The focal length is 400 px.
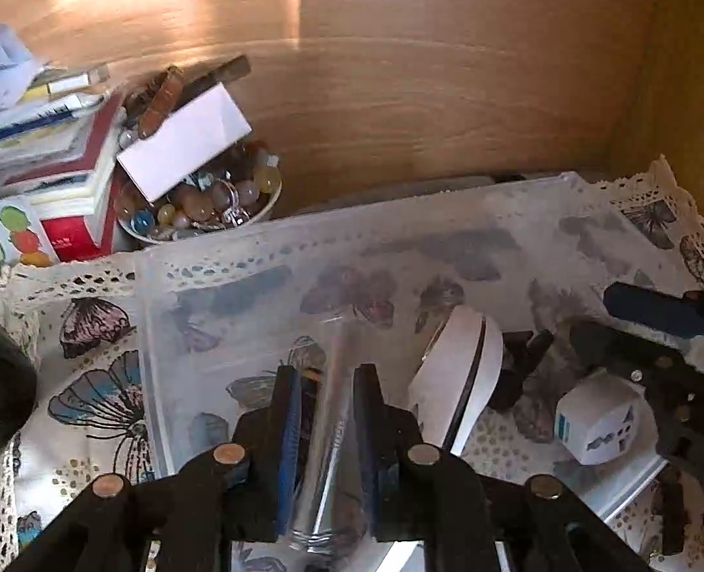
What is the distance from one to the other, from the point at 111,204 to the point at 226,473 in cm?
18.3

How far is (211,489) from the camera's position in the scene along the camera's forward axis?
6.5 centimetres

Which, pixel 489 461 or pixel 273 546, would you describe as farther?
pixel 489 461

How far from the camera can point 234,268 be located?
0.725 feet

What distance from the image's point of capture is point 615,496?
154 mm

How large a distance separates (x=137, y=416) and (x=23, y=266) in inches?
3.88

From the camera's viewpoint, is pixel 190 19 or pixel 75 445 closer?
pixel 75 445

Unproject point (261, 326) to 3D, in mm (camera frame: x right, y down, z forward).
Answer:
(-49, 22, 213)

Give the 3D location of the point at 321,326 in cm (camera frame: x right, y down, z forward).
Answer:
(-1.7, 2.2, 21.7)

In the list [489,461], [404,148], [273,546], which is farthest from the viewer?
[404,148]

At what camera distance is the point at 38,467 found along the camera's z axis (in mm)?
134

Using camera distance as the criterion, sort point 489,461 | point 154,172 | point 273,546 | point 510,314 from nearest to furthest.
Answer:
1. point 273,546
2. point 489,461
3. point 154,172
4. point 510,314

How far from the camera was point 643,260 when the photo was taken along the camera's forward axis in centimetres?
28.7

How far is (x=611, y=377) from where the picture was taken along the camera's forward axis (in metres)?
0.163

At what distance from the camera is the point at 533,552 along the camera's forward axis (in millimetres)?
53

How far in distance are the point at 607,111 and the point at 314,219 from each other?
0.371 metres

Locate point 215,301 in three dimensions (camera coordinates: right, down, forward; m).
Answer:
(-0.077, 0.009, 0.219)

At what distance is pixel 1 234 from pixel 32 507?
0.443ft

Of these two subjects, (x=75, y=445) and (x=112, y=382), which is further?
(x=112, y=382)

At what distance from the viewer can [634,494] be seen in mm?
154

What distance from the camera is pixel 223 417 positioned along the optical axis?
174 millimetres

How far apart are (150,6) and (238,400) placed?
0.241 m

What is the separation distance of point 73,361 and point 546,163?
461 mm
